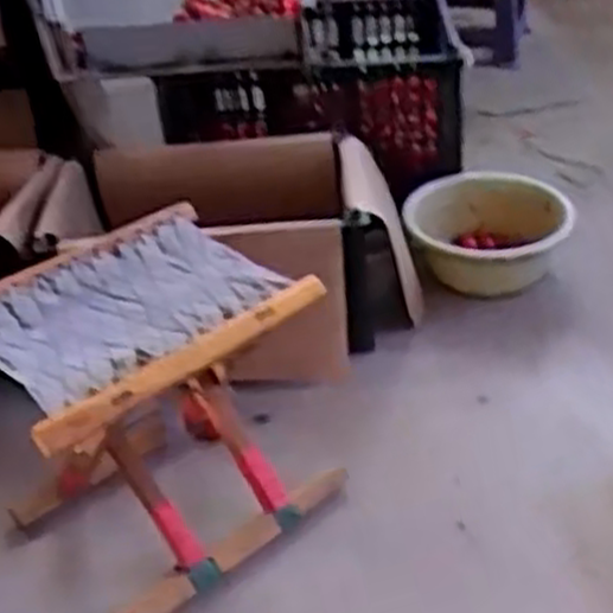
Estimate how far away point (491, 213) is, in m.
1.422
